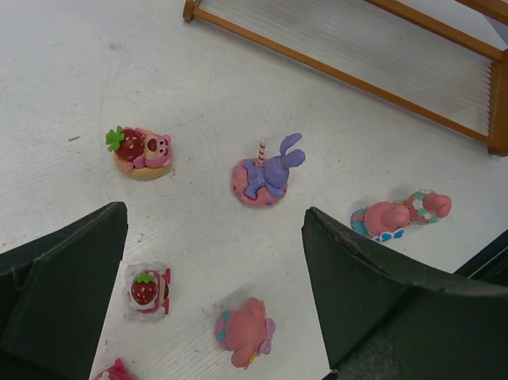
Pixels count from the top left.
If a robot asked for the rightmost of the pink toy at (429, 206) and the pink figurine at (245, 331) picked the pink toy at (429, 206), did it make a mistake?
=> no
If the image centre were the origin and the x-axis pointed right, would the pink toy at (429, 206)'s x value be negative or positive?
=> positive
